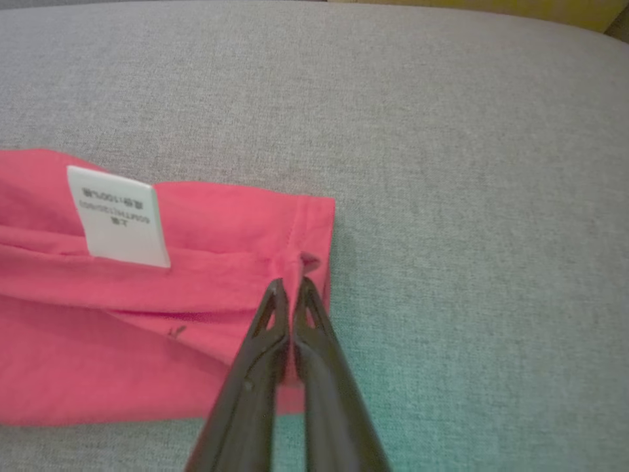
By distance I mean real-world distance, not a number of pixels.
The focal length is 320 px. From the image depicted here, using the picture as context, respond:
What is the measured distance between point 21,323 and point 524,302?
0.699ft

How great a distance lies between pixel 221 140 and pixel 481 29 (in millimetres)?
214

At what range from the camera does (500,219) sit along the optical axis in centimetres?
16.6

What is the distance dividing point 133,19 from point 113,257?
0.714ft

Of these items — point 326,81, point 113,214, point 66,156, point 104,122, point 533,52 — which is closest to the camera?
point 113,214

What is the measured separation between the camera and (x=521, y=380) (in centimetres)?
13.4

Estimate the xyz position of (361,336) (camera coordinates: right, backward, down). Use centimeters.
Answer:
(2.0, -13.5, 4.2)

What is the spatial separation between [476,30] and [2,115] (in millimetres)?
320

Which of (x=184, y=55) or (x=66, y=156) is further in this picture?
(x=184, y=55)

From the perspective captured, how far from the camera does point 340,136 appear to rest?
7.14 inches

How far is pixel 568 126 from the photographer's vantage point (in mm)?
203

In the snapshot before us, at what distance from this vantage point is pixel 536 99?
0.212 metres

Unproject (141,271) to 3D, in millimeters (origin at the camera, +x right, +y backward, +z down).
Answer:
(-63, -112, 13)

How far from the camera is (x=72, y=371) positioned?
10.9cm

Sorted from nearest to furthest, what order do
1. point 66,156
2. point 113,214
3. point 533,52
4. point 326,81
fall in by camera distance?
point 113,214 → point 66,156 → point 326,81 → point 533,52

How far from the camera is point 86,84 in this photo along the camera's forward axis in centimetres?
19.0

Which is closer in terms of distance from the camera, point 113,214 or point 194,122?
point 113,214

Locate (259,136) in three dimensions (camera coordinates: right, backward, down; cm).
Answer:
(-3.0, -17.7, -5.3)

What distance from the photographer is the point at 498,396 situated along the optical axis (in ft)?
0.427

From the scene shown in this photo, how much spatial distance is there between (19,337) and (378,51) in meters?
0.250

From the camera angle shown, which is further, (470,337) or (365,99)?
(365,99)

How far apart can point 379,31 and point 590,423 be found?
0.253 meters

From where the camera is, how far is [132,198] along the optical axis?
8.6cm
